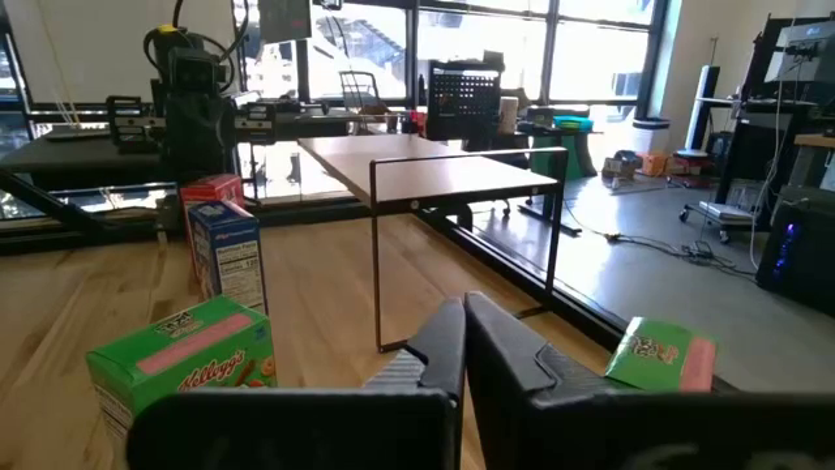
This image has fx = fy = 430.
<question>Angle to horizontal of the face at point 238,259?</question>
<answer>89°</answer>
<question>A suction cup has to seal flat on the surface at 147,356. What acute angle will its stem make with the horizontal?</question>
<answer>85°</answer>
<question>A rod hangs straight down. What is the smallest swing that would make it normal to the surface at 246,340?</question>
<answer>88°</answer>
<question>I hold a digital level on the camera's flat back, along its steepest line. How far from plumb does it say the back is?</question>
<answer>21°</answer>
